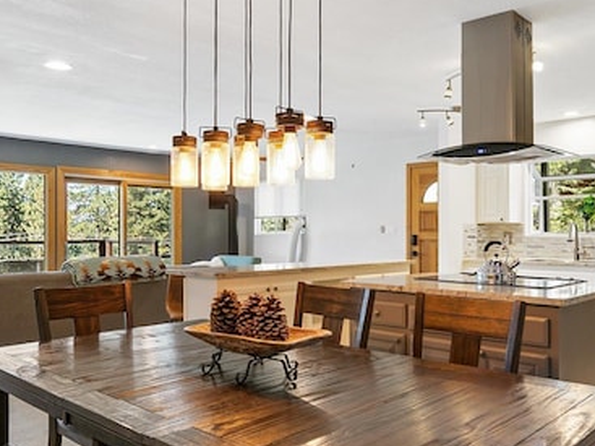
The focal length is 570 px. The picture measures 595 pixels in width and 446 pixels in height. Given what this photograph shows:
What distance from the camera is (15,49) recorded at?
4.08 meters

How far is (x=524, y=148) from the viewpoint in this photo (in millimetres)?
3309

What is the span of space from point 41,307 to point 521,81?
2.79 m

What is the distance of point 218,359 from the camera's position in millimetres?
1845

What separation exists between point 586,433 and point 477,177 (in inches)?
198

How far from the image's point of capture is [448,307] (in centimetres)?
204

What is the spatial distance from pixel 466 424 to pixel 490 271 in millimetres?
2295

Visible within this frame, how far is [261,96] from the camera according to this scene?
211 inches

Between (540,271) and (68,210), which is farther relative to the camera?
(68,210)

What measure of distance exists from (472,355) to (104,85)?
412cm

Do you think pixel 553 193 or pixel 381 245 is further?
pixel 381 245

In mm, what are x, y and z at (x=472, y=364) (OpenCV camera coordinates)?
(630, 508, 2010)

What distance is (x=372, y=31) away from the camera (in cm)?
361

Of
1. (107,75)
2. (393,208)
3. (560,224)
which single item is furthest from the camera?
(393,208)

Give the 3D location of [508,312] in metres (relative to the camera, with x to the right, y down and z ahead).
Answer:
(0.72, 0.30, 1.90)

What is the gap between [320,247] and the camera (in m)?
8.55

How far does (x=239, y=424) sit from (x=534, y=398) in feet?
2.59

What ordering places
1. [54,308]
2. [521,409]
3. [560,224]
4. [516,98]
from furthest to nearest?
[560,224], [516,98], [54,308], [521,409]

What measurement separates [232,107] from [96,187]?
3.68m

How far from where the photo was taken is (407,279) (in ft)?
11.9

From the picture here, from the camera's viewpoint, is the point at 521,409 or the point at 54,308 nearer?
the point at 521,409

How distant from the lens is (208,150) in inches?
86.6

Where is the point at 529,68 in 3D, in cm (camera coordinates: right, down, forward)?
(138, -91, 339)
